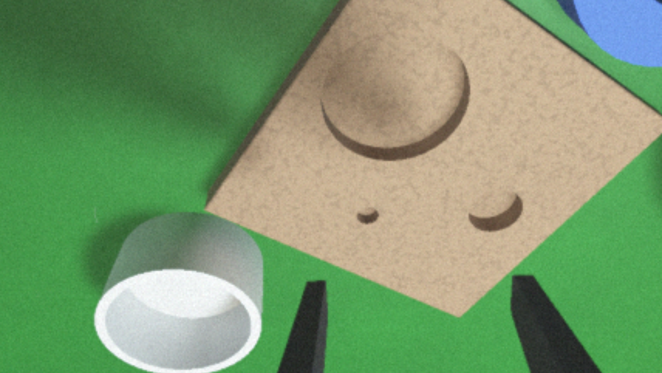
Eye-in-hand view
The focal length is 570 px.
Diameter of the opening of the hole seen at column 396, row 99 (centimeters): 4.6
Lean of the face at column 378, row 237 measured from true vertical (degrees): 90
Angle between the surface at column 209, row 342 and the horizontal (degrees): 89
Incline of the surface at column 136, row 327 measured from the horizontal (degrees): 89
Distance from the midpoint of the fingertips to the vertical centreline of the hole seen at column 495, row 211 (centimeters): 4.8
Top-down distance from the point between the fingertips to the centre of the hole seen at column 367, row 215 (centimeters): 2.7
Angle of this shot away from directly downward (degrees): 38
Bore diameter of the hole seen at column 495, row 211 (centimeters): 2.0
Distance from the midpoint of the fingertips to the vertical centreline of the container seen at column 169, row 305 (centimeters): 9.0
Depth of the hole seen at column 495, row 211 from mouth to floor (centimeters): 0.8
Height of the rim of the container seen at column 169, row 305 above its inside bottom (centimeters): 2.3
